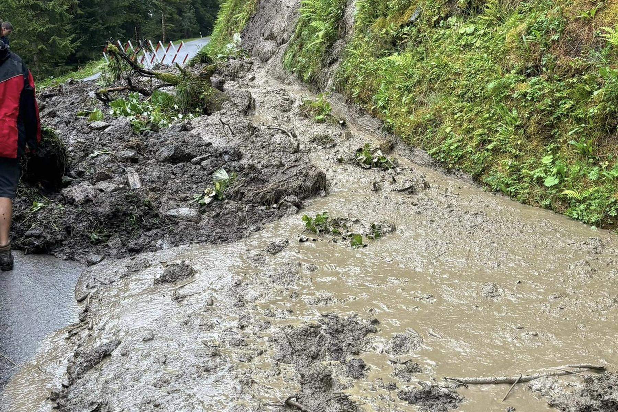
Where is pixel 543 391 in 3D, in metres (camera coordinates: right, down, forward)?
(1.66, 1.31, 3.13)

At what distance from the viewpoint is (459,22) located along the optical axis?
832 cm

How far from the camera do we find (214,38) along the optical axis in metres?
23.4

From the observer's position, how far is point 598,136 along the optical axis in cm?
582

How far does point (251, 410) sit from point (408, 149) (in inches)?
233

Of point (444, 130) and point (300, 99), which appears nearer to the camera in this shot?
point (444, 130)

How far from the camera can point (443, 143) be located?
24.1 feet

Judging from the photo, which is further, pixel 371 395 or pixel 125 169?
pixel 125 169

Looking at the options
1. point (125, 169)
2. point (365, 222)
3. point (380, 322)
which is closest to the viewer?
point (380, 322)

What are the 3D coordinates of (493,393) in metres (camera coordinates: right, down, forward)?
(1.30, 1.32, 3.11)

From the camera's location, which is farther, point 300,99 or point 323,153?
point 300,99

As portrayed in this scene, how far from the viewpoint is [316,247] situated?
17.3 feet

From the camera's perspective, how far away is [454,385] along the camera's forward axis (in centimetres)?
318

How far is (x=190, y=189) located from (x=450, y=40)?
17.8 feet

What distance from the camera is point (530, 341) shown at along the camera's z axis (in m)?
3.63

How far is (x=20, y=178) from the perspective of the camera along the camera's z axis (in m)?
6.39

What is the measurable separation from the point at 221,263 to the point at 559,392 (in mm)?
3374

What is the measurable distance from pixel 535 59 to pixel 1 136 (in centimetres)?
715

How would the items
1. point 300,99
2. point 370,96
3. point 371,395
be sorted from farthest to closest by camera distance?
point 300,99
point 370,96
point 371,395

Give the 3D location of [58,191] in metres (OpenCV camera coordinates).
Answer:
(-3.77, -0.22, 6.66)

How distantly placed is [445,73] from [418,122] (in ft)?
3.26

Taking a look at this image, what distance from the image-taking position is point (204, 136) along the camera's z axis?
27.1ft

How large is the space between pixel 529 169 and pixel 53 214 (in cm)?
652
